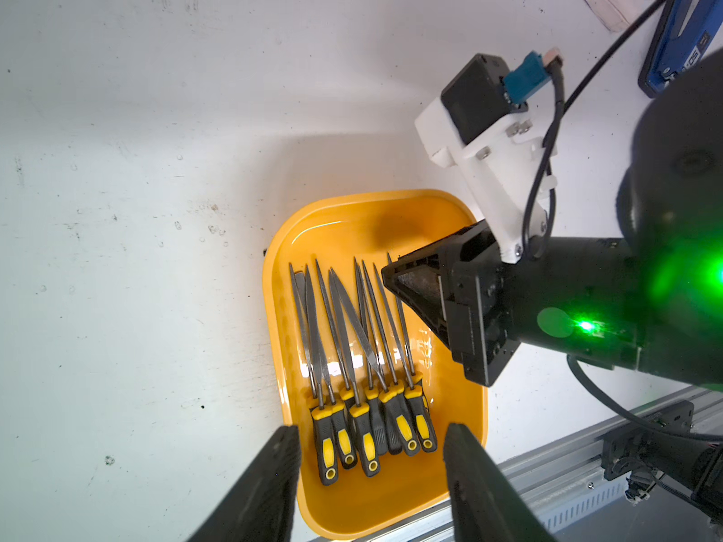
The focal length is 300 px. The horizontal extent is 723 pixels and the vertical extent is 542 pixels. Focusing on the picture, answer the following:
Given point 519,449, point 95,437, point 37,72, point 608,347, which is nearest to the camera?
point 608,347

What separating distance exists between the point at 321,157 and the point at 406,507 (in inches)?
11.24

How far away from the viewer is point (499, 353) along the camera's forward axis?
0.535 ft

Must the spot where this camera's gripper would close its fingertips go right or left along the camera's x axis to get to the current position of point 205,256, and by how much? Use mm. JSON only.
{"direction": "left", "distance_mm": 123}

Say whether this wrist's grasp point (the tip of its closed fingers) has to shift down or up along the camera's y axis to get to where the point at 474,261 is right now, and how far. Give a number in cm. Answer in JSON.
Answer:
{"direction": "up", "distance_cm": 5.4}

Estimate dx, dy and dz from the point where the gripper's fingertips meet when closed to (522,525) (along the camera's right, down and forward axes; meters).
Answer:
(0.026, -0.004, -0.039)

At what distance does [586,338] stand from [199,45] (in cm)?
29.1

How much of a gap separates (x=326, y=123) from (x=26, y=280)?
22.8cm

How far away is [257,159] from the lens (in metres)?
0.238

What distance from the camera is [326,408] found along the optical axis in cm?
27.3

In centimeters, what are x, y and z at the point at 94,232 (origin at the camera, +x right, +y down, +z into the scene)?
(-18.2, -2.5, 21.6)

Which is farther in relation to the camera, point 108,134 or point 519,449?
point 519,449

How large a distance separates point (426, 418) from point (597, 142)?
349 millimetres

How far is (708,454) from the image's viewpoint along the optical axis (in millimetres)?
386

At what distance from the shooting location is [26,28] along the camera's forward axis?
190 mm

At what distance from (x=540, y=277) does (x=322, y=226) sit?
168mm

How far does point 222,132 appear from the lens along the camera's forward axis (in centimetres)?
22.8

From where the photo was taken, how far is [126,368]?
0.235 m

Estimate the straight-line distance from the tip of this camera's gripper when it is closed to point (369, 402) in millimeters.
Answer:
195

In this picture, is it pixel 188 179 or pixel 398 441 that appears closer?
pixel 188 179

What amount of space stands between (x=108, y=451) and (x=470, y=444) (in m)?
0.284

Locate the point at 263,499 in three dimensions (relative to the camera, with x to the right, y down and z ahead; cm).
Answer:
(-2.2, 4.8, 7.0)

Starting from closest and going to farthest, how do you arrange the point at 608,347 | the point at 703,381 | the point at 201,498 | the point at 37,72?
the point at 703,381 → the point at 608,347 → the point at 37,72 → the point at 201,498

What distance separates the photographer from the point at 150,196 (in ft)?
0.727

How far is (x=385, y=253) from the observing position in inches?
11.01

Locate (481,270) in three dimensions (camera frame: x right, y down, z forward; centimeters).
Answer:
(6.0, 0.0, 14.9)

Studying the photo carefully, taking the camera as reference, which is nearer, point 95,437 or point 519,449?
point 95,437
